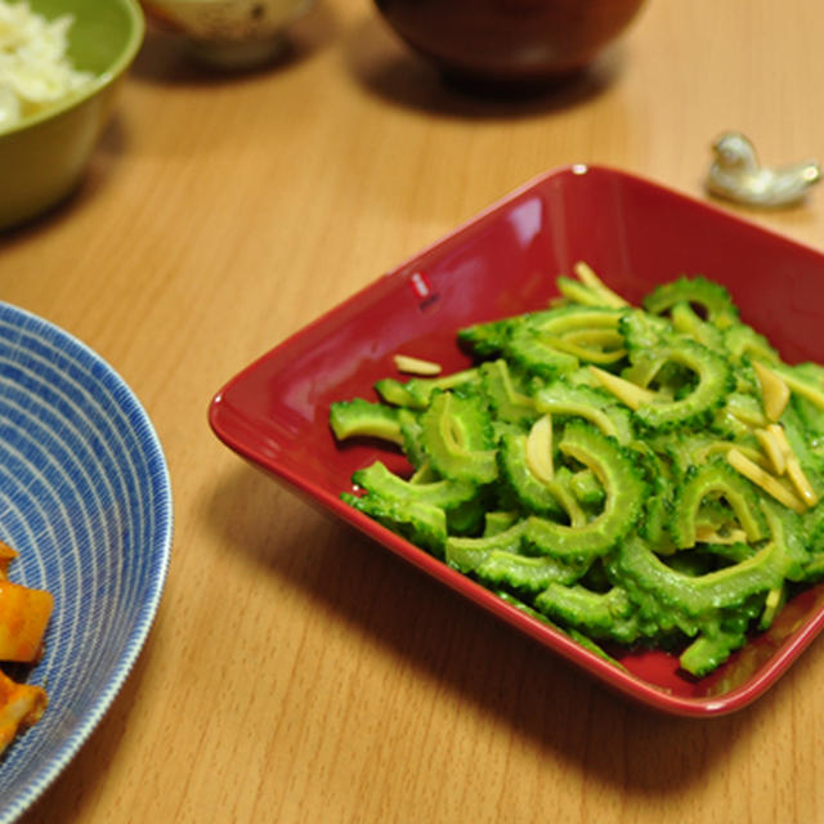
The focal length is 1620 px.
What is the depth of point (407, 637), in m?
0.467
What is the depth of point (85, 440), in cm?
46.5
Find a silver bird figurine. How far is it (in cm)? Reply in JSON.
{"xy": [756, 177], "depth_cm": 64.5}
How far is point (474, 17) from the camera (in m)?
0.661
